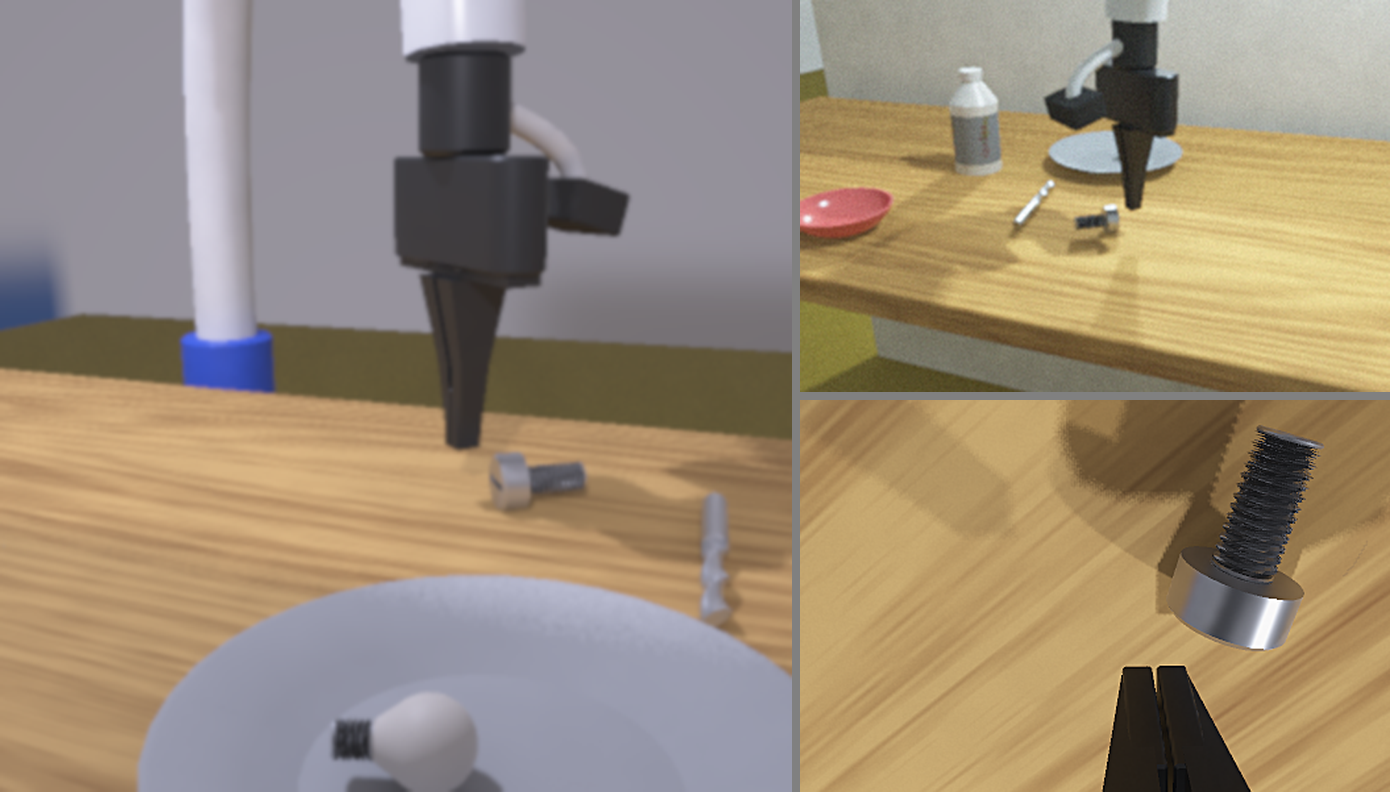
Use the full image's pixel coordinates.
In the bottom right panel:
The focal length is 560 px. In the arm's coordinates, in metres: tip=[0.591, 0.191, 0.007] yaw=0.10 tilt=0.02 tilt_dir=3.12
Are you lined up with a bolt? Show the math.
Bolt: at (1248, 553)
Where the gripper would land: (1146, 629)
Error right in the picture ≈ 0.022 m
Error up in the picture ≈ 0.029 m
Picture right, in the arm's axes = (cos(yaw), sin(yaw)) = (cos(0.10), sin(0.10)) = (0.995, 0.100)
Picture up, in the arm's axes = (-sin(yaw), cos(yaw)) = (-0.100, 0.995)
Move = error right × picture right + error up × picture up = 0.022 × (0.995, 0.100) + 0.029 × (-0.100, 0.995) = (0.019, 0.031) m
Target = tip + move = (0.591, 0.191) + (0.019, 0.031) = (0.610, 0.222) m
Distance to move = √(0.019² + 0.031²) = 0.036 m
Lined up (within 0.02 m)? 0.036 ≥ 0.02, so no
